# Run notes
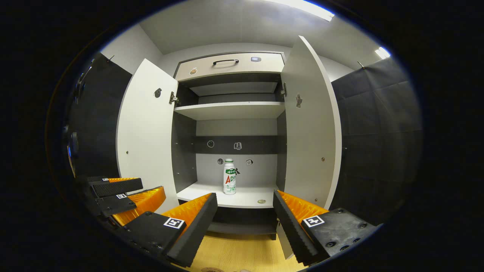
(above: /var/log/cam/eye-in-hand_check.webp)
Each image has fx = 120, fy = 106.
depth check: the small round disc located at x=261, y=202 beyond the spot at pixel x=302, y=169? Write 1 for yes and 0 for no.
1

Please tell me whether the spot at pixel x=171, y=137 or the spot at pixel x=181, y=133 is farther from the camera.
The spot at pixel x=181, y=133

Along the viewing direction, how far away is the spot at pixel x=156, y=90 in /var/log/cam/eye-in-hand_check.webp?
31.8 cm

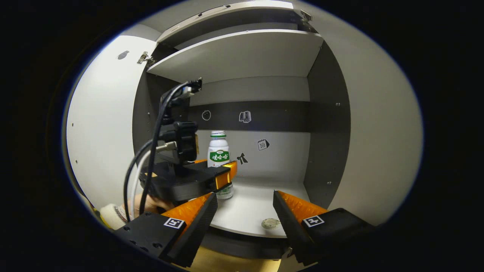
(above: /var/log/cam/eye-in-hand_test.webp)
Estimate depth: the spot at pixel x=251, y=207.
26.5 cm

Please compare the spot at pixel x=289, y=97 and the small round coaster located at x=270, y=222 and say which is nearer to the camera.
The small round coaster located at x=270, y=222

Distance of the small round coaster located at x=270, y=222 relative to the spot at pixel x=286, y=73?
48.6 cm

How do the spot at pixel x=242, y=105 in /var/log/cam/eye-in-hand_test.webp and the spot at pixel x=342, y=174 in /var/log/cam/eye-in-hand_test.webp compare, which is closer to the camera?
The spot at pixel x=342, y=174 in /var/log/cam/eye-in-hand_test.webp

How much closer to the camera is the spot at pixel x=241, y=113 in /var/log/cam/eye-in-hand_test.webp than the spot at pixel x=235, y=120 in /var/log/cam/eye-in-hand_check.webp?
27.7 cm

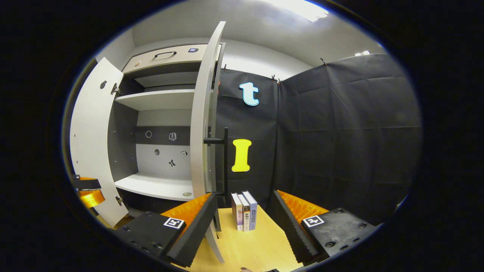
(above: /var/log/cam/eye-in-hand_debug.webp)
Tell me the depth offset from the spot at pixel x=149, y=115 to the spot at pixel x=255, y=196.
52.0 cm

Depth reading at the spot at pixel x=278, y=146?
112.4 cm

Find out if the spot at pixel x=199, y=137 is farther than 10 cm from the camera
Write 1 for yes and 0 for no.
1

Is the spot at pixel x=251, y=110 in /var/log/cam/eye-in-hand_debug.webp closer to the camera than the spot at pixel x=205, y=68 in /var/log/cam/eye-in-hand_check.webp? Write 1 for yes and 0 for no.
0

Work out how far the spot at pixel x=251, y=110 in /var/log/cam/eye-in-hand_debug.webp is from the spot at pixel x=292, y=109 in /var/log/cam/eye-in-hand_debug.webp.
37.7 cm

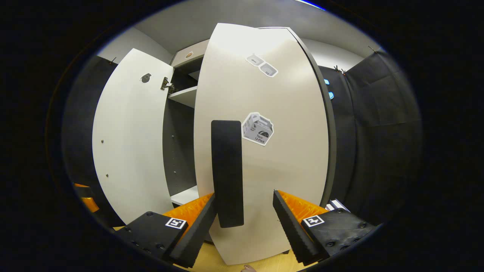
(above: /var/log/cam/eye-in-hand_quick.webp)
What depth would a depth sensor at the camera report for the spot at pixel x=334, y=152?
19.4 cm

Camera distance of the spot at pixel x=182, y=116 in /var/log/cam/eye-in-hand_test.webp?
44.6 cm

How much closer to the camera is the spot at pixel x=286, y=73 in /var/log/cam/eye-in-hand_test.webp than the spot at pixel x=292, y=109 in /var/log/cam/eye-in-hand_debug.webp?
65.6 cm

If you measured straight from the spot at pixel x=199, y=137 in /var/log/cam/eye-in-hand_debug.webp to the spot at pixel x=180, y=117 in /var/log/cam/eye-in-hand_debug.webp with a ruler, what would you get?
55.9 cm

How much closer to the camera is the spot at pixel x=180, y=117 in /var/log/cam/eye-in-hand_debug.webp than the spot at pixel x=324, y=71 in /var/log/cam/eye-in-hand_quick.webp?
15.2 cm

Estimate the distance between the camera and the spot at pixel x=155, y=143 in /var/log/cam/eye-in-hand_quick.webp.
31.4 cm

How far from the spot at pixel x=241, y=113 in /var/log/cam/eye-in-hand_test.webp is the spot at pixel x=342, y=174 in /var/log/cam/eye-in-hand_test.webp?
35.7 cm

